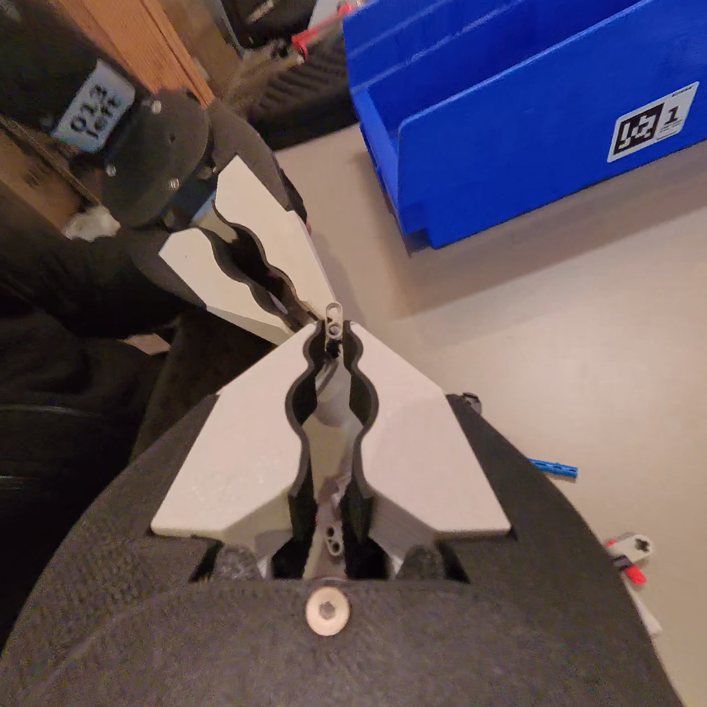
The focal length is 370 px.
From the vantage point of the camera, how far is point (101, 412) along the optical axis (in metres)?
0.260

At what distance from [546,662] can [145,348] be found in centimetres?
85.6

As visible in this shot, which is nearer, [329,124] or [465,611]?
[465,611]

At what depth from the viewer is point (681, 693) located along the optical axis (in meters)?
0.132

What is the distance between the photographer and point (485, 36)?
338 millimetres

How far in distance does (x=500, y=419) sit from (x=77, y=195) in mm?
3190

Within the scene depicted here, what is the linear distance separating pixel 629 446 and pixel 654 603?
0.062 m

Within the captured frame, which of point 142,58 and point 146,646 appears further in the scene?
point 142,58

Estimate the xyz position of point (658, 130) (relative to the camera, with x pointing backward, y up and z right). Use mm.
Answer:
(-233, 133, 181)

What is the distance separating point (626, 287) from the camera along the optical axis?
216mm

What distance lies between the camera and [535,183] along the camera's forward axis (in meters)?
0.247

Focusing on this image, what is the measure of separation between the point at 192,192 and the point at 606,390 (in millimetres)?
232

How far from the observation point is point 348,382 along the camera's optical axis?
0.249 meters

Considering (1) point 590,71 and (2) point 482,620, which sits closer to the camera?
(2) point 482,620

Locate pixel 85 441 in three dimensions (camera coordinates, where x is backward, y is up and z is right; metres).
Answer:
(-0.239, -0.061, -0.185)

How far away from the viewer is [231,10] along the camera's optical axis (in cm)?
181.5

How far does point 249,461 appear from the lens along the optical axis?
74 millimetres

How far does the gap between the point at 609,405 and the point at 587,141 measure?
0.518 ft

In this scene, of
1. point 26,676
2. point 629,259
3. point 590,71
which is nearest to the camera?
point 26,676

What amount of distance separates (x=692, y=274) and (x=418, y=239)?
0.163 metres

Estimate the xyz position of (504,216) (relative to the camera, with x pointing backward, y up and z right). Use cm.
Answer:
(-26.7, 9.6, 10.6)

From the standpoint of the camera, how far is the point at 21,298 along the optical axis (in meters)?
0.282

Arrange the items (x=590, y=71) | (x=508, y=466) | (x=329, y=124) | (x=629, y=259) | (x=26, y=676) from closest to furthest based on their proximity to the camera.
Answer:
(x=26, y=676)
(x=508, y=466)
(x=590, y=71)
(x=629, y=259)
(x=329, y=124)
